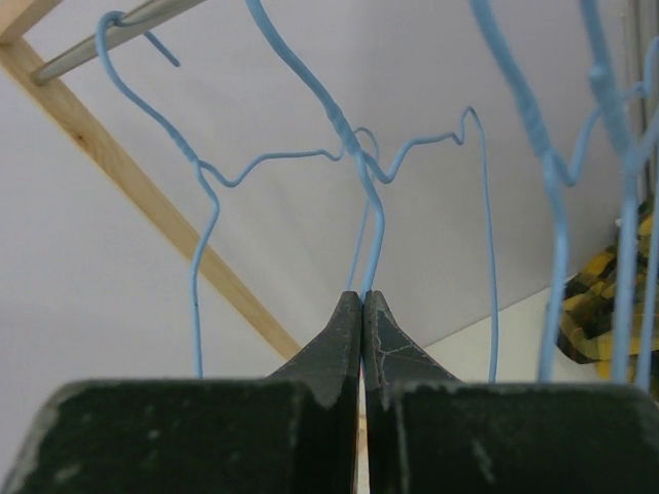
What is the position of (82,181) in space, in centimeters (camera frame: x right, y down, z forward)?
(-25.8, -6.9, 49.0)

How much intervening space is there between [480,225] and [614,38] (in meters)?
0.258

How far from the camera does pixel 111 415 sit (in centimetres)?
3.4

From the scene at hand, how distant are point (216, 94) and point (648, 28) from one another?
1.466ft

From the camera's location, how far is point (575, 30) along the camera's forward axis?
17.90 inches

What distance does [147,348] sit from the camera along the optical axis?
2.051 feet

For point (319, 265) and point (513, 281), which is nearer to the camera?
point (319, 265)

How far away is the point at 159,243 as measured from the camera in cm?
54.0

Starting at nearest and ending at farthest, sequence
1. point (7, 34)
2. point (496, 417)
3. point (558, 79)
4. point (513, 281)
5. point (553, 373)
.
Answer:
point (496, 417) < point (7, 34) < point (558, 79) < point (553, 373) < point (513, 281)

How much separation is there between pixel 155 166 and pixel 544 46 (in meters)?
0.436

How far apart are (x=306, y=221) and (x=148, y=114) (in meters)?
0.203

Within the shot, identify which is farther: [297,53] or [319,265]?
[319,265]

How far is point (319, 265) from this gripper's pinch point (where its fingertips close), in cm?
43.7

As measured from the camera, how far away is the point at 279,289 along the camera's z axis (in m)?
0.600

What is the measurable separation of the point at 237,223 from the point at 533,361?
16.90 inches

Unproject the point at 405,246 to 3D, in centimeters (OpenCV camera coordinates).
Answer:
(10.1, -0.1, 58.4)

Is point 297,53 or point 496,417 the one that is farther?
point 297,53

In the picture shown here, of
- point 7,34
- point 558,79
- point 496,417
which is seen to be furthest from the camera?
point 558,79

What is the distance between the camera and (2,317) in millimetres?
571

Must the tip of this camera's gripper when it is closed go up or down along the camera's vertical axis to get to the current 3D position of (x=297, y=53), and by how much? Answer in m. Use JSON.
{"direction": "up", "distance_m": 0.208}

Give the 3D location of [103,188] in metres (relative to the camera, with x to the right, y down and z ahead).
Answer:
(-0.240, -0.062, 0.496)

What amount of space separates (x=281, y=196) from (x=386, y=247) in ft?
0.507

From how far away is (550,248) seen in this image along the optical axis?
61.5cm

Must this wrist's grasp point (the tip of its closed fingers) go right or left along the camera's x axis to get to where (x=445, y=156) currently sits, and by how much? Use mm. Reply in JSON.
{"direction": "right", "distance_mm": 127}

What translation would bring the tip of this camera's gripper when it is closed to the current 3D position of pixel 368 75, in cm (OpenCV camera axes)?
(3.0, -19.5, 31.1)

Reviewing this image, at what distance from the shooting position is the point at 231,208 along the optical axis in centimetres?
52.7

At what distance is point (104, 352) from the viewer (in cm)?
62.0
